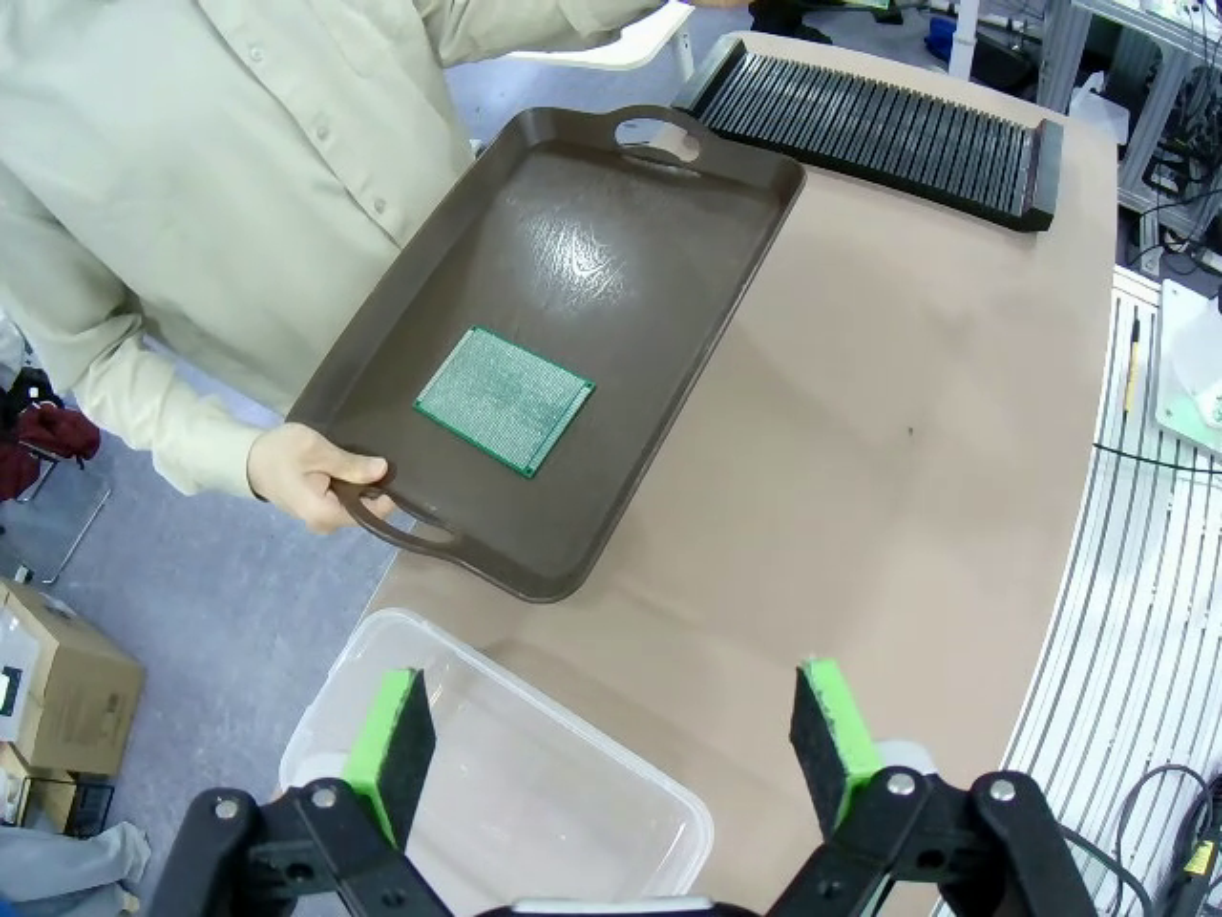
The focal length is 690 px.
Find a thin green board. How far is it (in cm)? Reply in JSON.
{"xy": [499, 396], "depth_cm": 52.4}
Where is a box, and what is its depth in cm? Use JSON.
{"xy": [86, 682], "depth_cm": 141.8}
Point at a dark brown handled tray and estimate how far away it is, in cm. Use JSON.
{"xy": [608, 256], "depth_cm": 54.7}
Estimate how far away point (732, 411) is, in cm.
64.9
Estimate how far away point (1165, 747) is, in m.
0.543
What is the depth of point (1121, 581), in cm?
62.4
